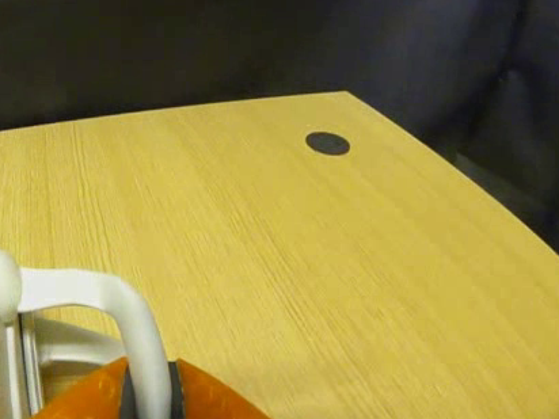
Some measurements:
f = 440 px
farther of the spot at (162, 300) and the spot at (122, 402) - the spot at (162, 300)
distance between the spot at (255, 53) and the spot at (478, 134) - 0.485 m
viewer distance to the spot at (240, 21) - 0.474 m
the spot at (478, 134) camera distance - 0.759 m
